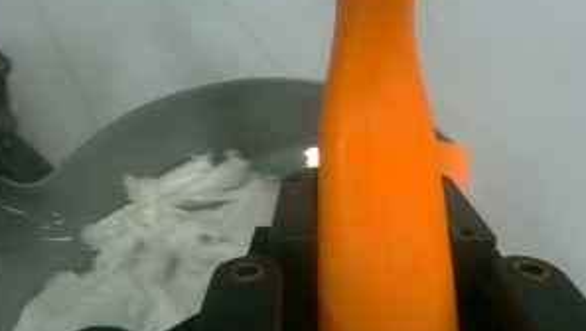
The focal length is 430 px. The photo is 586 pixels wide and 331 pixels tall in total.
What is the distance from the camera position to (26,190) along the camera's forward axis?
0.547 feet

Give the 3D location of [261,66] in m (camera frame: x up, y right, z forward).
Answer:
(0.052, -0.016, 0.226)

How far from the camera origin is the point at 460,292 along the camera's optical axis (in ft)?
0.250

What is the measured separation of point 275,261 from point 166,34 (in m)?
0.202

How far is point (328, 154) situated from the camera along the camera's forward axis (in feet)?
0.277

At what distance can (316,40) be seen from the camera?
23.0cm

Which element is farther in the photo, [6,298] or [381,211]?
[6,298]

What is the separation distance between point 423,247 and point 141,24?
0.754ft

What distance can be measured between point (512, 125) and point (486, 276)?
0.137 meters

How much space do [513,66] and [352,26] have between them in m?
0.148

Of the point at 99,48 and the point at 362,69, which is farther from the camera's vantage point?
the point at 99,48

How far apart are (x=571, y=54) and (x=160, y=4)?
0.735 feet

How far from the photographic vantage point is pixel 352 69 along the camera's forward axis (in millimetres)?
90

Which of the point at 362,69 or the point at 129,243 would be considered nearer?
the point at 362,69

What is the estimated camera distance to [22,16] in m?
0.266

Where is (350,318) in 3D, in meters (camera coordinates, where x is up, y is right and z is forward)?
(-0.025, 0.009, 0.069)

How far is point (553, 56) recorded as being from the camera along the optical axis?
204 millimetres

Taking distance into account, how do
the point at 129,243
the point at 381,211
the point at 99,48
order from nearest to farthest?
the point at 381,211, the point at 129,243, the point at 99,48

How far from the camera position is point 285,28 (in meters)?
0.237

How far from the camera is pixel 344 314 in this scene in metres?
0.070

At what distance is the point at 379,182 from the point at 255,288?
0.029 m

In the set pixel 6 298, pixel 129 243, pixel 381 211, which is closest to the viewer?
pixel 381 211

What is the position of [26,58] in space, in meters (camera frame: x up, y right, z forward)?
(0.059, -0.147, 0.250)
